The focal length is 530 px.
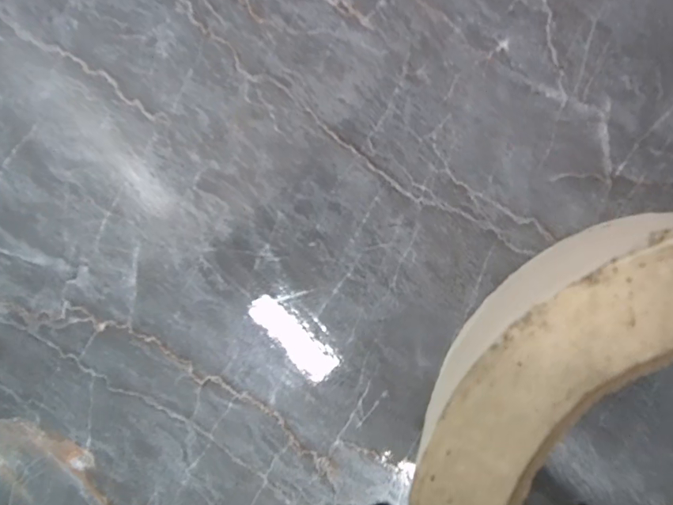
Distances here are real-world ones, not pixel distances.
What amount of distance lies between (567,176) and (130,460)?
0.120 meters

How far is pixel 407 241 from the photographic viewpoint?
11.8cm

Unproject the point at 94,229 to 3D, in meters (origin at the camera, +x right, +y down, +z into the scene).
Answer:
(-0.052, -0.005, 0.137)

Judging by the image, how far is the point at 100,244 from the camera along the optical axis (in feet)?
0.450

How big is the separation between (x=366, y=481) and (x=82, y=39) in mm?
112

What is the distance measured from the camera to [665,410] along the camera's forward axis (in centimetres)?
10.7

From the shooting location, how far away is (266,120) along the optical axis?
0.403ft

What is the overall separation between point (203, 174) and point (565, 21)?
0.279ft

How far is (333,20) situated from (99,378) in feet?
0.309

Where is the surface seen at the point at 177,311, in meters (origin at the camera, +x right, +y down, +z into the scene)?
(-0.034, 0.012, 0.135)

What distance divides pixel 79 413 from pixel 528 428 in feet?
0.366

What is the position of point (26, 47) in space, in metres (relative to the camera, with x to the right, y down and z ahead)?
(-0.064, -0.042, 0.135)

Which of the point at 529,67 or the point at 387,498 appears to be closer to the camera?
the point at 529,67

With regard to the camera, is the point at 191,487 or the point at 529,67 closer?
the point at 529,67

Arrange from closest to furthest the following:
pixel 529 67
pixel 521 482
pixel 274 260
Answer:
1. pixel 521 482
2. pixel 529 67
3. pixel 274 260

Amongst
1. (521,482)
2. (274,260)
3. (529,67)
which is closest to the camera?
(521,482)

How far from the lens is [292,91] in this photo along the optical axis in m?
0.120

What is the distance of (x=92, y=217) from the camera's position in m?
0.137

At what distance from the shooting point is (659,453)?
0.358 feet

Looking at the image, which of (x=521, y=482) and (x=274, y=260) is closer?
(x=521, y=482)

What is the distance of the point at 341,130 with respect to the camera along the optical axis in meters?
0.119

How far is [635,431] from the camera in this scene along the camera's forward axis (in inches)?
4.33
